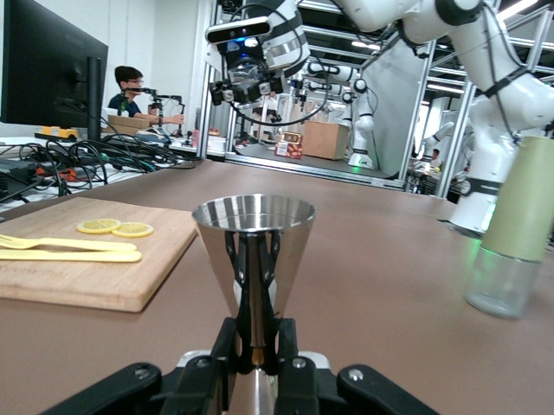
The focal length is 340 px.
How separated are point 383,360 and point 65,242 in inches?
14.85

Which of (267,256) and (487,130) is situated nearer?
(267,256)

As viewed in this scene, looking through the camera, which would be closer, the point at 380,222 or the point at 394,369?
the point at 394,369

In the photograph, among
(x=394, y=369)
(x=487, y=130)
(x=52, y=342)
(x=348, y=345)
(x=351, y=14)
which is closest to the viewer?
(x=52, y=342)

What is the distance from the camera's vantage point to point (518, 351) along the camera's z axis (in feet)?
1.199

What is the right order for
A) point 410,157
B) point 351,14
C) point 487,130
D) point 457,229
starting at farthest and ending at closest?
point 410,157, point 457,229, point 487,130, point 351,14

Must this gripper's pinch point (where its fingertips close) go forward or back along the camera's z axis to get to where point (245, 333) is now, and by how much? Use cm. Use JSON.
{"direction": "back", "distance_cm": 3.8}

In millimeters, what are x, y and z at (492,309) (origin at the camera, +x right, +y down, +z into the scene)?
(282, 130, 441)

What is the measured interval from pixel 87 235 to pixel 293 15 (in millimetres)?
469

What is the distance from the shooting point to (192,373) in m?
0.111

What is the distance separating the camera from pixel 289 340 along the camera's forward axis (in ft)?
0.451

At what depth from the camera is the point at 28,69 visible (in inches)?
34.64

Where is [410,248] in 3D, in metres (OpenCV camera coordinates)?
(0.272, 0.079, 0.698)

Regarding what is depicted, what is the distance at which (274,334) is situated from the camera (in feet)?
0.424

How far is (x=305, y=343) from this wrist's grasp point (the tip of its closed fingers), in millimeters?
174

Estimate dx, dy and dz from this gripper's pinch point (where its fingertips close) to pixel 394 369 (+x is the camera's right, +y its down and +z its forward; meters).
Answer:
(0.114, 0.082, 0.139)

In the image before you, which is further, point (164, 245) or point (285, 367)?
point (164, 245)

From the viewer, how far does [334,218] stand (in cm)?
85.7

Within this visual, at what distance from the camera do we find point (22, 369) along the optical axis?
0.239 metres

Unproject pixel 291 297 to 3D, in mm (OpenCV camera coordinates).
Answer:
(13, 106, 409)

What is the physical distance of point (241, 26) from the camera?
512mm

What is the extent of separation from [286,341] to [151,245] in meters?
0.363

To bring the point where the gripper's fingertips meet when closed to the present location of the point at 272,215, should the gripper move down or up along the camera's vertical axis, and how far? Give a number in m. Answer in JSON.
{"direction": "up", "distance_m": 0.060}

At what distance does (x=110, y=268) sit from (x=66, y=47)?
3.224ft

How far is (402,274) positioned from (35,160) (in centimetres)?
90.7

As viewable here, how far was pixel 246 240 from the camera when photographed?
10.6 cm

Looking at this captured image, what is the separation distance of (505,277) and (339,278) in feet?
0.703
